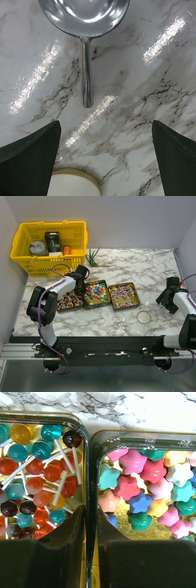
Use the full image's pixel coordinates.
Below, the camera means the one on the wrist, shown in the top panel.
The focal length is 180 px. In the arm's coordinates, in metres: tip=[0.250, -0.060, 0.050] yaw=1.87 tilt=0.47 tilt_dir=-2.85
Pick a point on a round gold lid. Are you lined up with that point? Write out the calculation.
Round gold lid: pixel (72, 193)
Where the gripper would land: (106, 106)
Offset right in the image ≈ -0.047 m
Offset up in the image ≈ -0.127 m
Image right, in the arm's axes = (cos(yaw), sin(yaw)) = (cos(1.87), sin(1.87)) = (-0.295, 0.956)
Image up, in the arm's axes = (-sin(yaw), cos(yaw)) = (-0.956, -0.295)
Move = offset right × image right + offset up × image up = -0.047 × (-0.295, 0.956) + (-0.127) × (-0.956, -0.295) = (0.135, -0.007) m
Goal = tip + move = (0.250, -0.060) + (0.135, -0.007) = (0.385, -0.067) m
Distance to move = √(0.135² + (-0.007)²) = 0.135 m
Lined up (within 0.02 m)? 0.135 ≥ 0.02, so no
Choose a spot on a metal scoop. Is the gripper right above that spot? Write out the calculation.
Metal scoop: pixel (84, 7)
Where the gripper would land: (106, 106)
Offset right in the image ≈ -0.013 m
Offset up in the image ≈ 0.087 m
Image right, in the arm's axes = (cos(yaw), sin(yaw)) = (cos(1.87), sin(1.87)) = (-0.295, 0.956)
Image up, in the arm's axes = (-sin(yaw), cos(yaw)) = (-0.956, -0.295)
Move = offset right × image right + offset up × image up = -0.013 × (-0.295, 0.956) + 0.087 × (-0.956, -0.295) = (-0.079, -0.038) m
Goal = tip + move = (0.250, -0.060) + (-0.079, -0.038) = (0.171, -0.098) m
Distance to move = √((-0.079)² + (-0.038)²) = 0.088 m
Lined up (within 0.02 m)? 0.088 ≥ 0.02, so no
